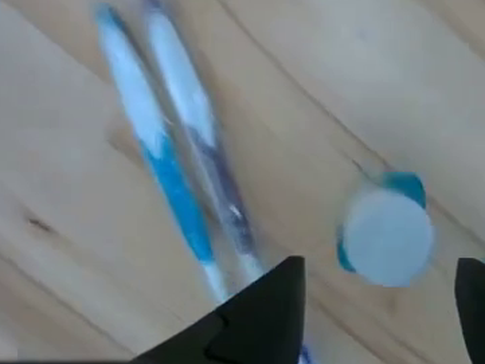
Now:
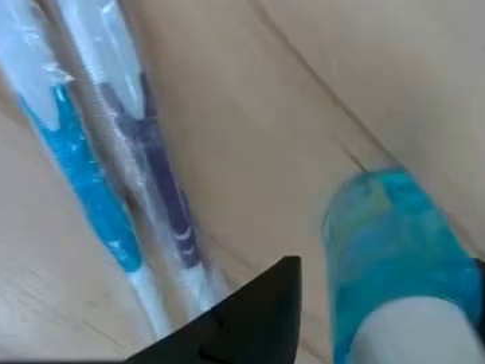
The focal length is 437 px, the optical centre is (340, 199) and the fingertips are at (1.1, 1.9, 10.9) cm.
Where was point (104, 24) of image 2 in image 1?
[190, 91]
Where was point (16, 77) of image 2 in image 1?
[139, 126]
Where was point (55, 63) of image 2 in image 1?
[161, 114]
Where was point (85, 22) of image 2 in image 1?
[180, 90]
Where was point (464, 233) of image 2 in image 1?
[447, 213]
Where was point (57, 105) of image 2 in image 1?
[162, 142]
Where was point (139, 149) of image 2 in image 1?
[212, 169]
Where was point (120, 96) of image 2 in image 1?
[200, 134]
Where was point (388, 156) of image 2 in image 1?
[382, 161]
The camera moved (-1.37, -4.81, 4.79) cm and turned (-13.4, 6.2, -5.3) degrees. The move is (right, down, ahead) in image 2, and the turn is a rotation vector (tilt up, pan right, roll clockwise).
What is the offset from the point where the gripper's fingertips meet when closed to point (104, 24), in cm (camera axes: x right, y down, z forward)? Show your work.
Match in image 1: (190, 91)
Lens distortion: small
Without the rotation = (190, 91) rotated by (13.4, -6.2, 5.3) degrees = (134, -53)
Disparity in y = -53 - 24 = -77 px
Pixels from centre = -53 - 199 = -252 px
Depth = (focal length * move down - pixels from centre * move ahead) / disparity = (437 * (-4.81) - (-252) * 4.79) / (-77) = (-2101.97 - (-1207.08)) / (-77) = -894.89 / (-77) = 11.6 cm
Right of the camera = (x - centre x) * depth / focal length = (104 - 340) * 11.6 / 437 = -6.3 cm
Down from the camera = (y - centre y) * depth / focal length = (24 - 199) * 11.6 / 437 = -4.6 cm
Offset = (right, down, depth) - fingertips = (-6.3, -4.6, 11.6) - (1.1, 1.9, 10.9) = (-7.4, -6.5, 0.7) cm
Between the fingers? no
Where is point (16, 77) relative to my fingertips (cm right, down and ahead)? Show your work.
Match in image 1: (139, 126)
Lens distortion: small
Without the rotation = (139, 126) rotated by (13.4, -6.2, 5.3) degrees = (73, -18)
Disparity in y = -18 - 77 = -95 px
Pixels from centre = -18 - 199 = -217 px
Depth = (focal length * move down - pixels from centre * move ahead) / disparity = (437 * (-4.81) - (-217) * 4.79) / (-95) = (-2101.97 - (-1039.43)) / (-95) = -1062.54 / (-95) = 11.2 cm
Right of the camera = (x - centre x) * depth / focal length = (16 - 340) * 11.2 / 437 = -8.3 cm
Down from the camera = (y - centre y) * depth / focal length = (77 - 199) * 11.2 / 437 = -3.1 cm
Offset = (right, down, depth) - fingertips = (-8.3, -3.1, 11.2) - (1.1, 1.9, 10.9) = (-9.4, -5.0, 0.3) cm
Between the fingers? no
